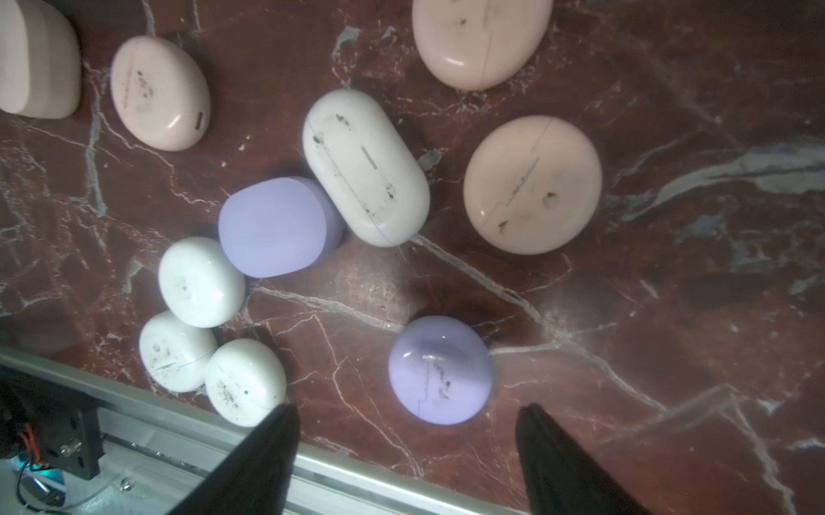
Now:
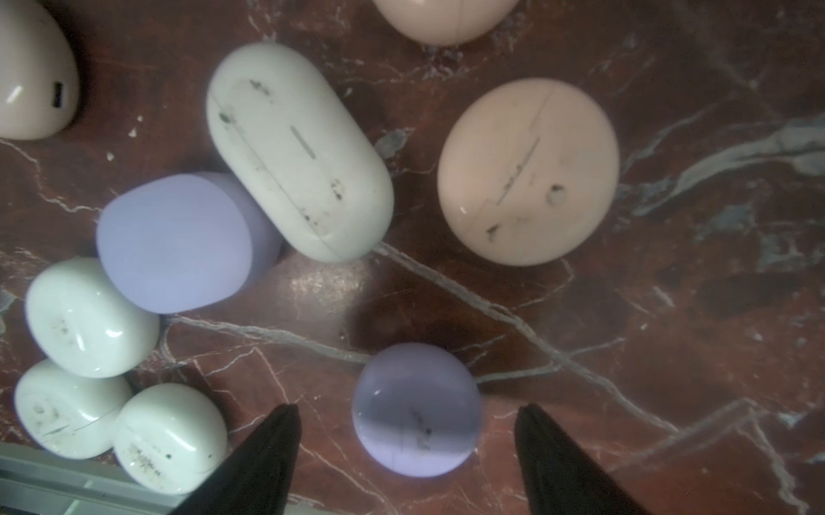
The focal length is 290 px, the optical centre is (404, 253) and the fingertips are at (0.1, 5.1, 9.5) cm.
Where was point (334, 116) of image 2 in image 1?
[391, 139]
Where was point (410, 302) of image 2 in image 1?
[439, 284]
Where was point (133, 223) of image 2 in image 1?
[245, 211]
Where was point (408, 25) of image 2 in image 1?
[446, 76]
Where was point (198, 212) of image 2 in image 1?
[291, 204]
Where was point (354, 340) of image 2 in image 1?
[392, 312]
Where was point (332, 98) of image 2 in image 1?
[390, 127]
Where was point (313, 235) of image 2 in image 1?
[371, 224]
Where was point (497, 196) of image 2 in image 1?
[506, 199]
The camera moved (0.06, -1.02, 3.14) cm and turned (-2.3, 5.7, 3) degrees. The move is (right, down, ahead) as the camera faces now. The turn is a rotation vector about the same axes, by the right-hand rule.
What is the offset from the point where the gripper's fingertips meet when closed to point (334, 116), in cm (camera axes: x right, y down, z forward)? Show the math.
In image 1: (391, 139)
Lens distortion: small
Without the rotation = (391, 139) rotated by (2.3, -5.7, -3) degrees = (355, 126)
Shift in x = 355 - 334 = 21 px
Pixels from centre = 355 - 404 = -49 px
Depth = (focal length * move right - pixels from centre * move ahead) / shift = (290 * 0.06 - (-49) * 3.14) / 21 = (17.4 - (-153.86)) / 21 = 171.26 / 21 = 8.2 cm
Right of the camera ~ -2.0 cm
Down from the camera ~ -3.6 cm
From the fingertips = (right, down, depth) - fingertips = (-2.0, -3.6, 8.2) - (0.1, 5.1, 9.5) = (-2.1, -8.7, -1.3) cm
Is that point where the fingertips would close? no
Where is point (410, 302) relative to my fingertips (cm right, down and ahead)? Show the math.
In image 1: (439, 284)
Lens distortion: small
Without the rotation = (439, 284) rotated by (2.3, -5.7, -3) degrees = (411, 271)
Shift in y = 271 - 302 = -31 px
Pixels from centre = 271 - 253 = 18 px
Depth = (focal length * move down - pixels from centre * move ahead) / shift = (290 * (-1.02) - 18 * 3.14) / (-31) = (-295.8 - 56.52) / (-31) = -352.32 / (-31) = 11.4 cm
Right of the camera = (x - centre x) * depth / focal length = (410 - 404) * 11.4 / 290 = 0.2 cm
Down from the camera = (y - centre y) * depth / focal length = (302 - 253) * 11.4 / 290 = 1.9 cm
From the fingertips = (right, down, depth) - fingertips = (0.2, 1.9, 11.4) - (0.1, 5.1, 9.5) = (0.1, -3.2, 1.9) cm
Is that point where the fingertips would close? no
